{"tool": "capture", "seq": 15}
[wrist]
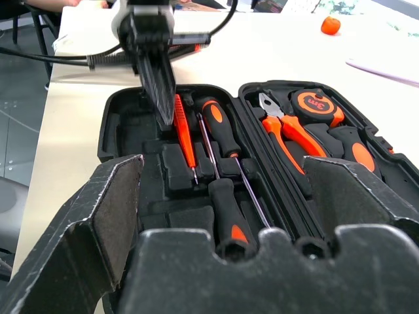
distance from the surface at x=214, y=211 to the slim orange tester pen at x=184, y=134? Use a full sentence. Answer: Taking depth into account, the surface at x=214, y=211 and the slim orange tester pen at x=184, y=134 are 8.5 centimetres apart.
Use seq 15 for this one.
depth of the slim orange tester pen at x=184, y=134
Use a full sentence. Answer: In camera coordinates, the slim orange tester pen at x=184, y=134 has a depth of 25.2 centimetres.
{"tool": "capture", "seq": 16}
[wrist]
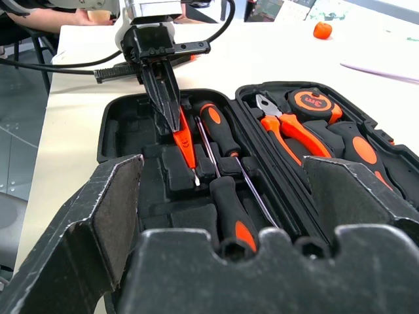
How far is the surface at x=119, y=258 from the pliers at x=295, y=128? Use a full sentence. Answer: The Euclidean distance from the surface at x=119, y=258 to the pliers at x=295, y=128 measures 23.6 centimetres.
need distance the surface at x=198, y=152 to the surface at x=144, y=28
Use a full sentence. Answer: The surface at x=198, y=152 and the surface at x=144, y=28 sit about 13.2 centimetres from each other.
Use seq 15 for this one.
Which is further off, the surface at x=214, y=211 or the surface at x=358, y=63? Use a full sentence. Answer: Between the surface at x=214, y=211 and the surface at x=358, y=63, the more distant from the lens is the surface at x=358, y=63.
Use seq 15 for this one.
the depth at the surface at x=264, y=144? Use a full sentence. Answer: The distance from the camera to the surface at x=264, y=144 is 25.0 centimetres.
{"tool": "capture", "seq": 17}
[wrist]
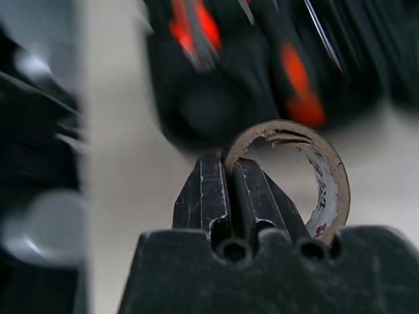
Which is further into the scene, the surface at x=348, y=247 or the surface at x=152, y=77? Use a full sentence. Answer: Of the surface at x=348, y=247 and the surface at x=152, y=77, the one farther from the camera is the surface at x=152, y=77.
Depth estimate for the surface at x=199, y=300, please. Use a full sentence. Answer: Looking through the camera, the surface at x=199, y=300 is about 4.5 centimetres away.
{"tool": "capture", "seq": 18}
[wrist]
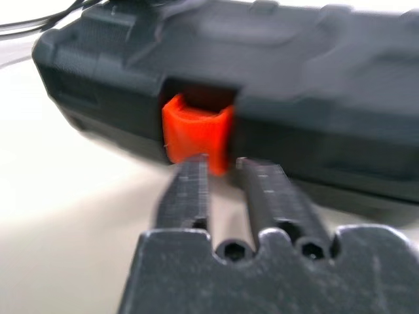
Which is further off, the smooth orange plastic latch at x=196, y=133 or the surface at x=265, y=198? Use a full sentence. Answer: Out of the smooth orange plastic latch at x=196, y=133 and the surface at x=265, y=198, the one further from the camera is the smooth orange plastic latch at x=196, y=133.
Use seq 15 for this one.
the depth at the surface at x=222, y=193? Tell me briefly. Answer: The depth of the surface at x=222, y=193 is 21.0 centimetres.
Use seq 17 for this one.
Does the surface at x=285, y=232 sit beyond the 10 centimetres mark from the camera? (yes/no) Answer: No
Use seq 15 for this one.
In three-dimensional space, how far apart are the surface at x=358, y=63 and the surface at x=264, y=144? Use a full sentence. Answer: The segment joining the surface at x=358, y=63 and the surface at x=264, y=144 has a length of 32.8 centimetres.
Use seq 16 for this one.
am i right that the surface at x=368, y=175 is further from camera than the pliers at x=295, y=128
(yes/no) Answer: No
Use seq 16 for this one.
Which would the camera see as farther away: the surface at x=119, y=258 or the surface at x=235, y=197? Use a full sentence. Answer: When the surface at x=119, y=258 and the surface at x=235, y=197 are compared by camera distance, the farther is the surface at x=235, y=197.
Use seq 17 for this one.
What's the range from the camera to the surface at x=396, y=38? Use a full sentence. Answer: The camera sees the surface at x=396, y=38 at a depth of 16.1 centimetres.
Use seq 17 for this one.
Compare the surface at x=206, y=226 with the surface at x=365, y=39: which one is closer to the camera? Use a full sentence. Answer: Of the surface at x=206, y=226 and the surface at x=365, y=39, the one in front from the camera's view is the surface at x=206, y=226.
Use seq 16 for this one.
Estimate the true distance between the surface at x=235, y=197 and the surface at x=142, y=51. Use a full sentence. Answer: As the crow flies, the surface at x=235, y=197 to the surface at x=142, y=51 is 16.4 centimetres.
